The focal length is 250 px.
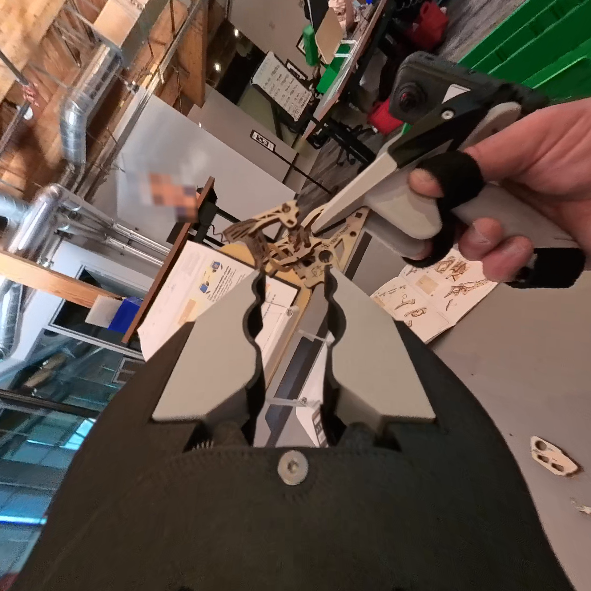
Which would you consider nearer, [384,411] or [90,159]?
[384,411]

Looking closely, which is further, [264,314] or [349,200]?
[264,314]

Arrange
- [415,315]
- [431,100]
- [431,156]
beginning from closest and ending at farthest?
[431,156] < [431,100] < [415,315]

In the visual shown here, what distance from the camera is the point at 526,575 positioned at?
0.038 m

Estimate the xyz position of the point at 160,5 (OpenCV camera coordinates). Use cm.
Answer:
(-149.7, -322.1, 275.0)

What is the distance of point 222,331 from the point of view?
3.46 inches

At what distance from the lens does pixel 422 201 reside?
15.7cm

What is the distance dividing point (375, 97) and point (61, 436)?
700.7 centimetres

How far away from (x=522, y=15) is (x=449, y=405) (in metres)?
0.620

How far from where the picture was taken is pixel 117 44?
2464 mm

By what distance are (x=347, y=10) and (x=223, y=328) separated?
3.369 m

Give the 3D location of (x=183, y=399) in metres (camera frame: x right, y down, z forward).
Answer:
(-0.030, 0.028, 0.066)

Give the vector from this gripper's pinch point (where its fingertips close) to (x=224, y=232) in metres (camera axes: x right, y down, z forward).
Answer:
(-0.037, -0.017, -0.023)

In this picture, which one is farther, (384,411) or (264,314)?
(264,314)

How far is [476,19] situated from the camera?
2.062 metres

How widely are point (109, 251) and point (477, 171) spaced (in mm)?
4909

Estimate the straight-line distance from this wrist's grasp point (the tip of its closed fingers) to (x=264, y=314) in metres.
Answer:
0.305

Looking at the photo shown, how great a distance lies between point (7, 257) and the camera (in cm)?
210.7

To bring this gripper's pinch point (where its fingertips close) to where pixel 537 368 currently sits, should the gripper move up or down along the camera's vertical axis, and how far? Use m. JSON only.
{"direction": "down", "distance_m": 0.090}

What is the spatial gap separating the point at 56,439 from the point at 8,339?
2.652 metres

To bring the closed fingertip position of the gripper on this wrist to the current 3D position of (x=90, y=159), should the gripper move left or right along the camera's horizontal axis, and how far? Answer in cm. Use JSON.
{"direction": "left", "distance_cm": 290.9}

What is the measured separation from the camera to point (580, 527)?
0.192m

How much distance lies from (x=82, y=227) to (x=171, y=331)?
3637mm

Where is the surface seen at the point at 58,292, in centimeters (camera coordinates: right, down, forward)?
(-217.2, -2.4, 226.8)

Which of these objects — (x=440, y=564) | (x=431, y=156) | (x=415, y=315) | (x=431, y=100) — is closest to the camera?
(x=440, y=564)

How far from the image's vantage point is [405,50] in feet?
8.405

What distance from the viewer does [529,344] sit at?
0.267m
